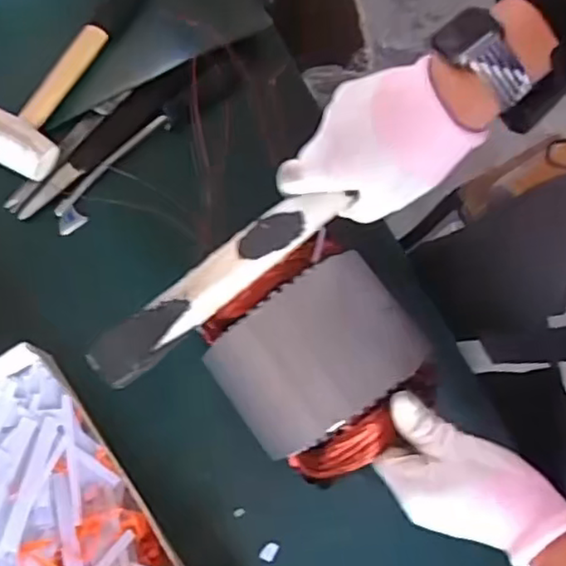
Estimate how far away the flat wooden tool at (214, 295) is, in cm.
46.7
